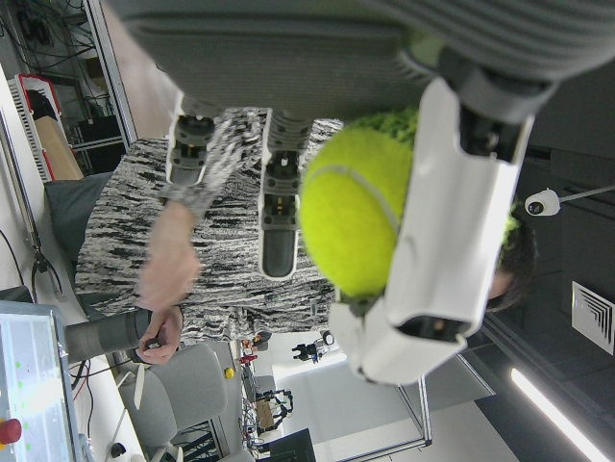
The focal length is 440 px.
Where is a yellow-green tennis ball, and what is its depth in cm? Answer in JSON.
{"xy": [354, 215], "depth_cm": 10.3}
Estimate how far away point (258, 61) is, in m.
0.088
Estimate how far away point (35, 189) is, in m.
1.044
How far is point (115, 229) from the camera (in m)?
0.998
